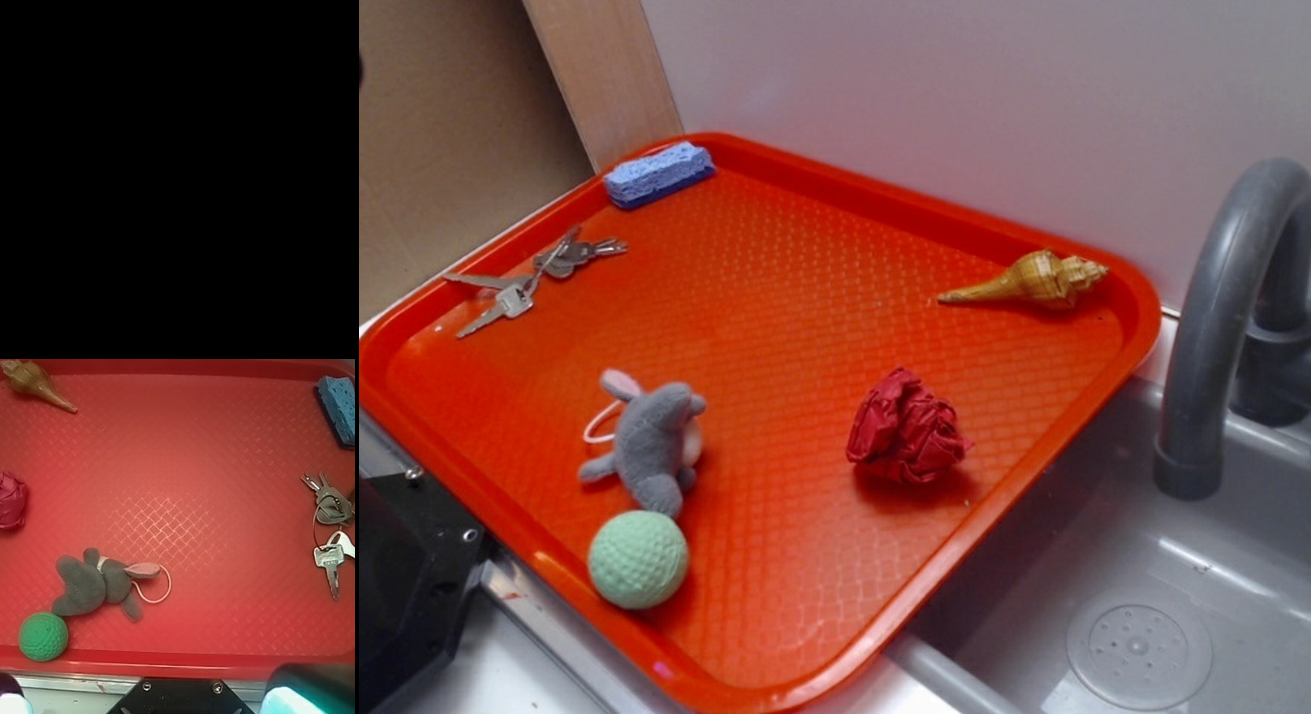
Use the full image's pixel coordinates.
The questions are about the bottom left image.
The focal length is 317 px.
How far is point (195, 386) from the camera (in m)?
0.302
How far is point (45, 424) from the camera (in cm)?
30.1
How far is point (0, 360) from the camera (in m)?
0.298
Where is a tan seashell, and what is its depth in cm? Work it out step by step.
Position in the image: (36, 385)
Endpoints: (35, 396), (44, 371)
Span in pixels = √((44 − 35)² + (396 − 371)²) = 27 px
Physical span ≈ 2.6 cm
Distance from the camera = focal length × physical span / span in pixels = 317 × 2.6 / 27 = 30.5 cm
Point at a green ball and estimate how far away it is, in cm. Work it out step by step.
Position in the image: (43, 637)
Endpoints: (19, 636), (68, 636)
Span in pixels = 68 − 19 = 49 px
Physical span ≈ 4.0 cm
Distance from the camera = focal length × physical span / span in pixels = 317 × 4.0 / 49 = 25.9 cm
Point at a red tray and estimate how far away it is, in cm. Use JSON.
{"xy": [169, 634], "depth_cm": 28.1}
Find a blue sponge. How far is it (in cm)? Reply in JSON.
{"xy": [346, 410], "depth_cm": 27.6}
